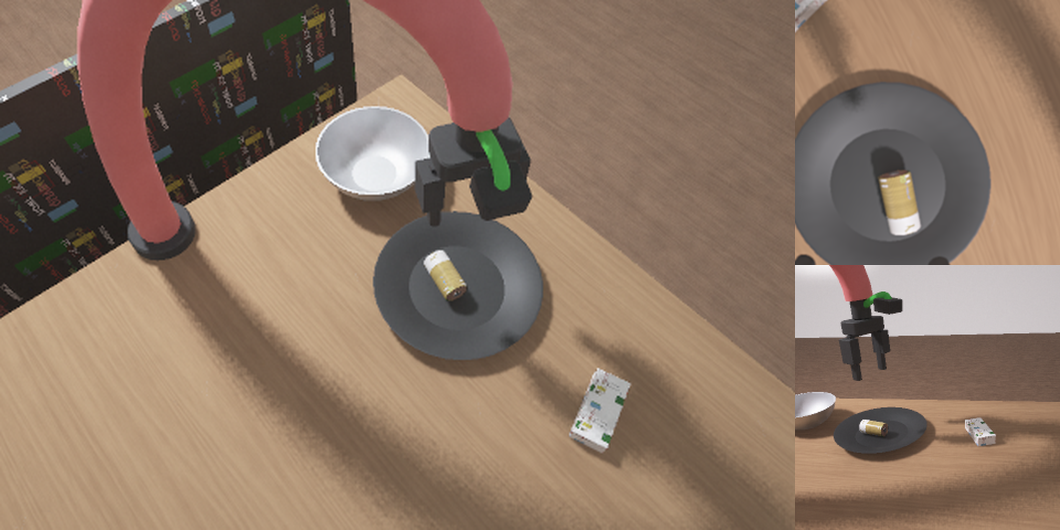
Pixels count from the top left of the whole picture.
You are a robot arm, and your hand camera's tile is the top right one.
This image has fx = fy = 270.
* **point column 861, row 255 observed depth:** 28 cm
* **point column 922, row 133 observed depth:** 29 cm
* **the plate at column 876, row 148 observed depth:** 28 cm
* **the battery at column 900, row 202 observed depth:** 25 cm
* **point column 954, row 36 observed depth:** 29 cm
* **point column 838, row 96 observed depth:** 26 cm
